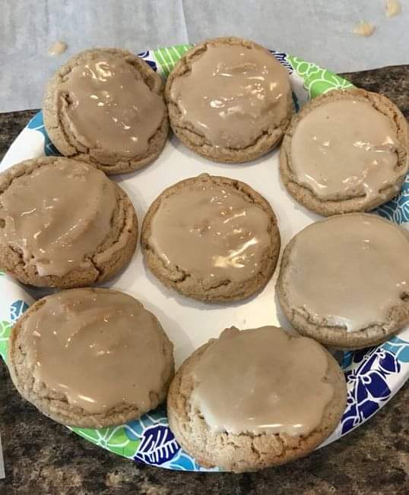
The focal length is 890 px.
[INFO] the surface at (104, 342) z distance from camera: 44 cm.
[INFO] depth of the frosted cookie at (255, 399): 41 cm.
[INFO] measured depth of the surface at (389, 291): 44 cm.
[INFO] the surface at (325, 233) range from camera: 46 cm.
